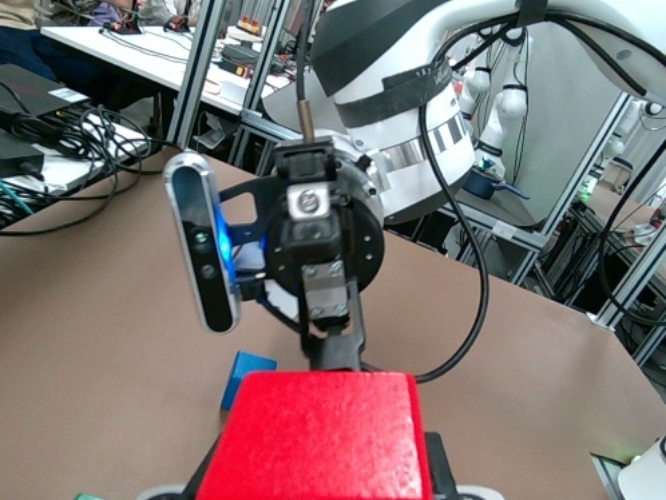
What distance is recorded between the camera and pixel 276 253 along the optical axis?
1.049 ft

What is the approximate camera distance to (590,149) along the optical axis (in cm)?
203.6

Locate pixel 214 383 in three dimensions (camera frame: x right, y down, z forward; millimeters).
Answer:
(-141, 160, 625)

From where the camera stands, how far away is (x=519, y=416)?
798 mm

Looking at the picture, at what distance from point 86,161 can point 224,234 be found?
0.822 metres

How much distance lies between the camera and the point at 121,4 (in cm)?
239.7

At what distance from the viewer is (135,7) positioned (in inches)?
96.47

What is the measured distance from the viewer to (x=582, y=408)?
893mm

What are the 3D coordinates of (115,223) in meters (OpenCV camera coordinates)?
(-0.352, -0.042, 0.861)

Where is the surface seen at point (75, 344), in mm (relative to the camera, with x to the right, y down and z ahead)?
(-292, 108, 600)

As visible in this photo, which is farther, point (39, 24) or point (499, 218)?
point (39, 24)

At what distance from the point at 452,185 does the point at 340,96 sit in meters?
0.118

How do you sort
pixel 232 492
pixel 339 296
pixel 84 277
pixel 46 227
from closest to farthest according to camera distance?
pixel 232 492
pixel 339 296
pixel 84 277
pixel 46 227

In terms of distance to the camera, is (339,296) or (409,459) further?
(339,296)

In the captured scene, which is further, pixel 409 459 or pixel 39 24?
pixel 39 24

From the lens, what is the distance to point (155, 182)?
105.8 cm

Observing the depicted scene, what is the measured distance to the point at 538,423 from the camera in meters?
0.802

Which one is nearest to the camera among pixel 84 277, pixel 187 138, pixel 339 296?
pixel 339 296

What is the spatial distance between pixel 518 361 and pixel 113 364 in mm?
710

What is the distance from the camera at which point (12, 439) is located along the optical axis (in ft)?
1.548

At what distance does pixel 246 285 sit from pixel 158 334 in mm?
367

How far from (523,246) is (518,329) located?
0.958m

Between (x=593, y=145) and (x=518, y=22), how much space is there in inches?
73.61
